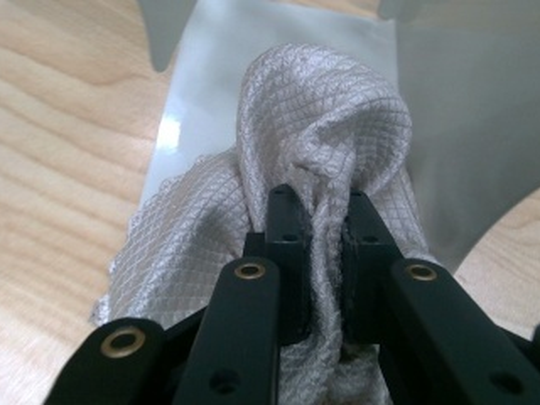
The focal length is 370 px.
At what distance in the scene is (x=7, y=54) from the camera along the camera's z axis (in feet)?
0.46

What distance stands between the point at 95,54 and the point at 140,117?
0.04 metres

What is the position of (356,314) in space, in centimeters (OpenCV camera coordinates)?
(1.9, 2.4, 7.7)

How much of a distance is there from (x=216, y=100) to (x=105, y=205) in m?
0.05

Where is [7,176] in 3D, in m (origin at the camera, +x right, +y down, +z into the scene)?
(-0.084, -0.008, 0.120)

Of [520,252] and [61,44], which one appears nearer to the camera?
[520,252]

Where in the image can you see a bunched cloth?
(324, 108)

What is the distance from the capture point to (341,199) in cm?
8.8

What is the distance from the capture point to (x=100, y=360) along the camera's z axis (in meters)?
0.05

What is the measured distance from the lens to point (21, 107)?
0.13 meters

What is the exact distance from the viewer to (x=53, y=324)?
103 mm

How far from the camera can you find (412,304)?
0.199ft

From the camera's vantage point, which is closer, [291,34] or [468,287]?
[468,287]

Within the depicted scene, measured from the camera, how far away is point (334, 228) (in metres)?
0.09

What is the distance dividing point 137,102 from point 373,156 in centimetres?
8.7

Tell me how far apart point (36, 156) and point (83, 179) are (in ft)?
0.06

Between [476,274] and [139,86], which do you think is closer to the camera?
[476,274]

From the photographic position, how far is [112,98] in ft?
0.44
